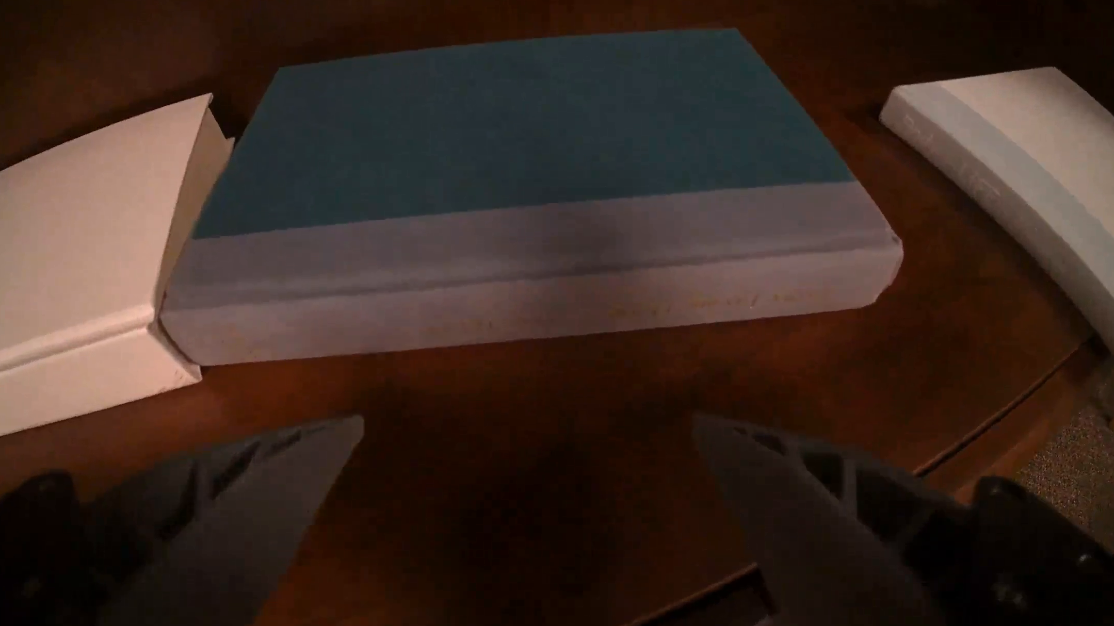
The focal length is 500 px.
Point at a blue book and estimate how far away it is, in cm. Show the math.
Pixel: (610, 180)
Endpoints: (199, 218), (843, 161)
Size in the image = √((843 − 199)² + (218 − 161)²) = 647 px
Actual size ≈ 23.7 cm
Distance = focal length × actual size / size in the image = 500 × 23.7 / 647 = 18.3 cm
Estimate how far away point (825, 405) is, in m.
0.149
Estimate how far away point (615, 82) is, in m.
0.215
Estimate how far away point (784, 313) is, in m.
0.167
